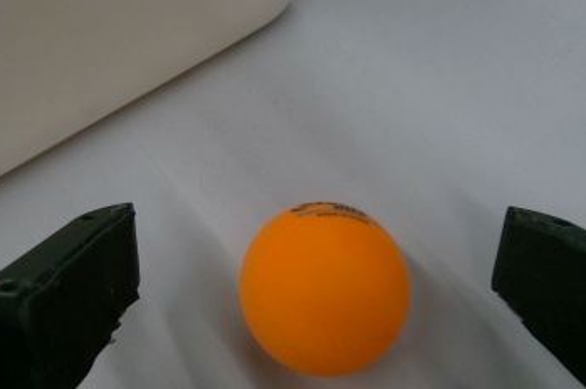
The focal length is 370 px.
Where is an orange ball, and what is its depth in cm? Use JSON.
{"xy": [324, 290], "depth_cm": 7.5}
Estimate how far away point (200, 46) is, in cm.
14.1
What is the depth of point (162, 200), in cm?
12.7
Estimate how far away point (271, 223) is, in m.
0.09
